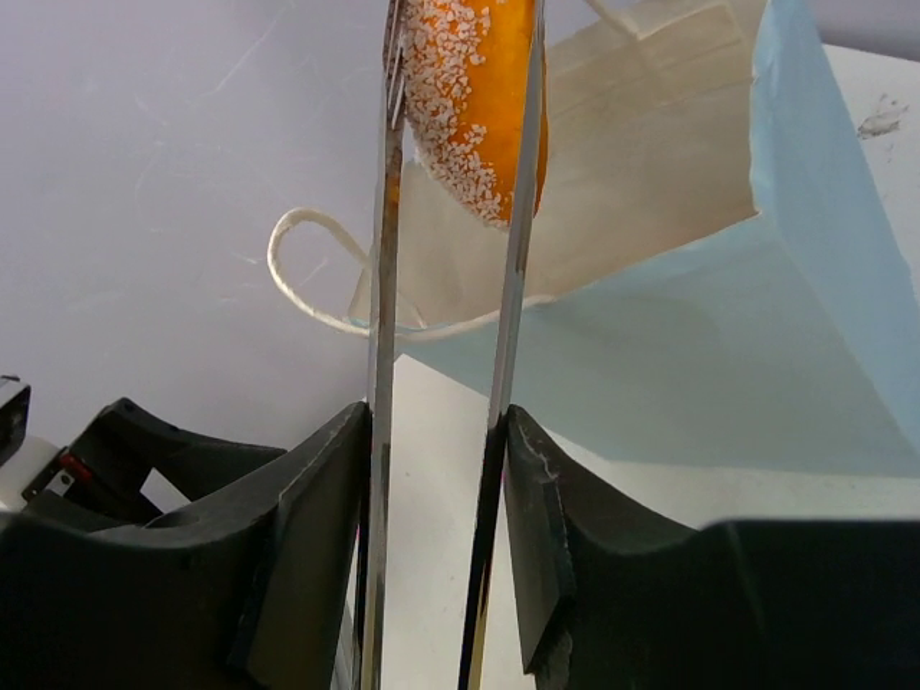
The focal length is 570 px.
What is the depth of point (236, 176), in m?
0.570
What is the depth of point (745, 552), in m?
0.033
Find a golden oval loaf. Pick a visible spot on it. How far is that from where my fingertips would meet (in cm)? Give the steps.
Where the fingertips would meet: at (436, 416), depth ≈ 14.9 cm
Golden oval loaf: at (467, 46), depth ≈ 13.7 cm
Ahead = object depth - fingertip depth = 13.7 - 14.9 = -1.2 cm
Right of the fingertips ≈ 0.8 cm
Down from the fingertips ≈ -9.1 cm
Straight-line distance = sqrt(ahead^2 + right^2 + down^2) = sqrt((-1.2)^2 + 0.8^2 + (-9.1)^2) = 9.2 cm
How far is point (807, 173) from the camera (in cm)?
18.1
